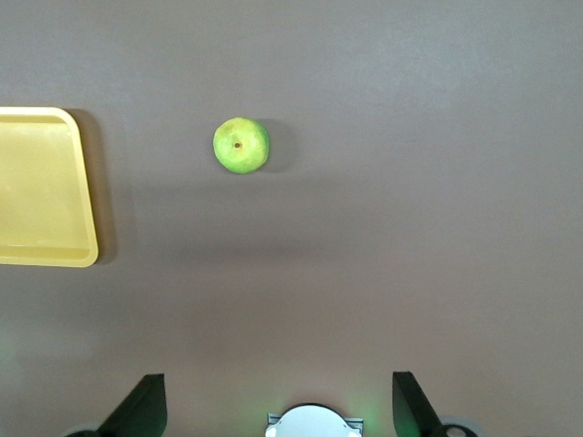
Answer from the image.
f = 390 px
jaw alignment to the apple at <242, 145>	3 inches left / 6 inches up.
forward gap from the gripper tips along the approach axis to the apple at <242, 145>	15 inches.
